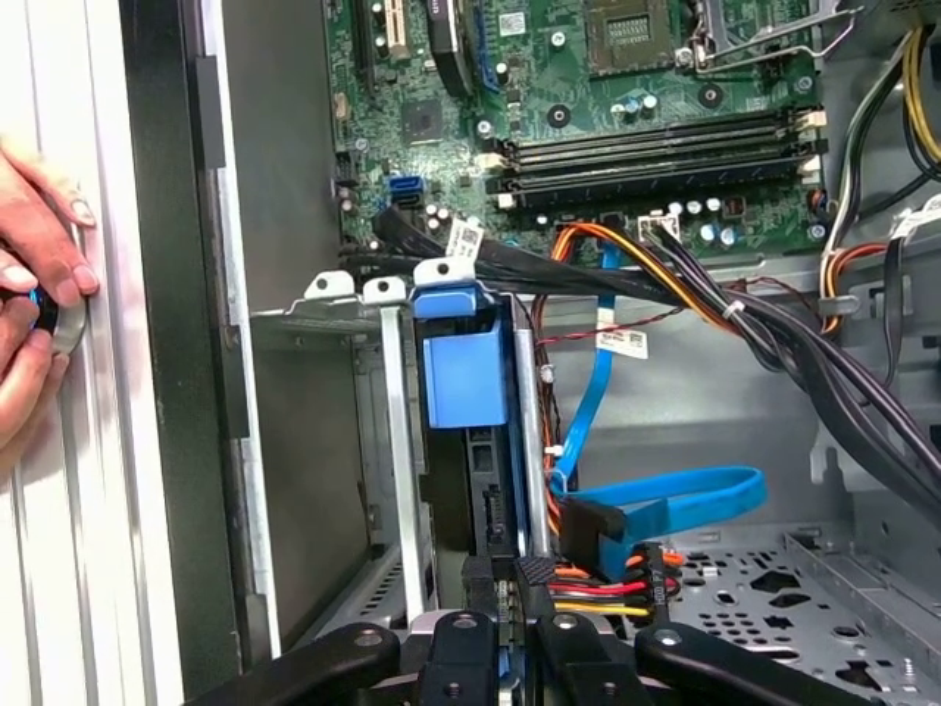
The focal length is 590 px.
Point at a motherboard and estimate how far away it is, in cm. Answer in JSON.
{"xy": [521, 118], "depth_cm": 30.5}
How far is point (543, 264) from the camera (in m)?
0.24
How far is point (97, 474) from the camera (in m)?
0.36
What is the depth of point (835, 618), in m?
0.22
